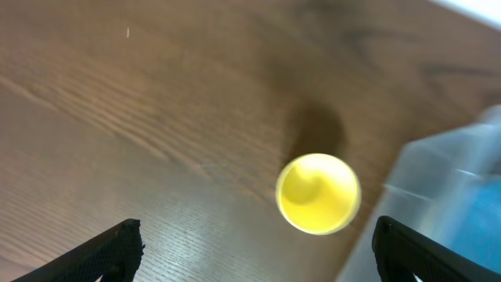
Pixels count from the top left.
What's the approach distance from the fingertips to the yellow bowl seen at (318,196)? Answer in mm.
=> Approximately 185 mm.
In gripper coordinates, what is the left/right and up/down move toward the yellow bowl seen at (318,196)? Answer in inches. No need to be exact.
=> It's 3 in to the right and 5 in down in the gripper's frame.
